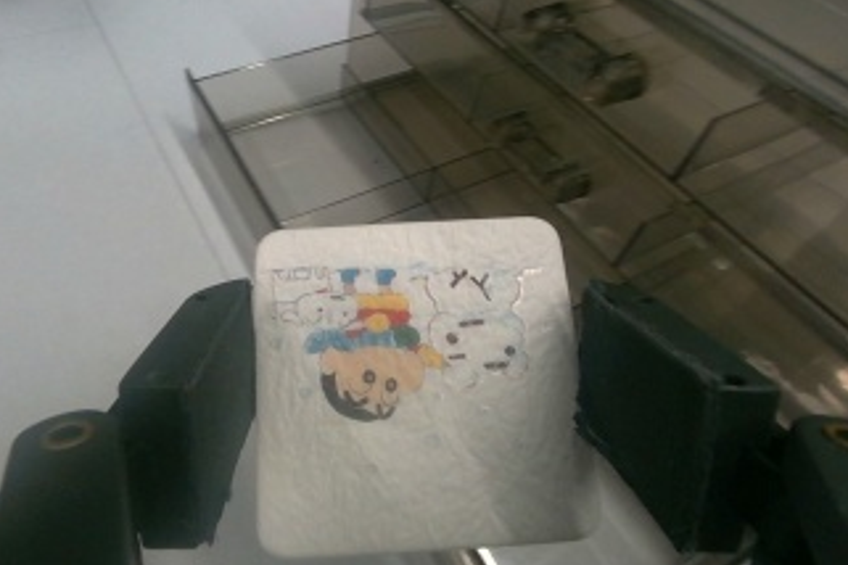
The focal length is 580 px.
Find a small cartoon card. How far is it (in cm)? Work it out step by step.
Location: (424, 455)
Endpoints: (411, 226), (428, 548)
Size in the image = sqrt((428 - 411)^2 + (548 - 226)^2) = 322 px
Real size ≈ 4.8 cm
Depth = focal length * real size / size in the image = 580 * 4.8 / 322 = 8.6 cm
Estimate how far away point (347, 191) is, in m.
0.227
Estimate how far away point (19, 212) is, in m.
0.207
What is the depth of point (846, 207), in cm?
10.8
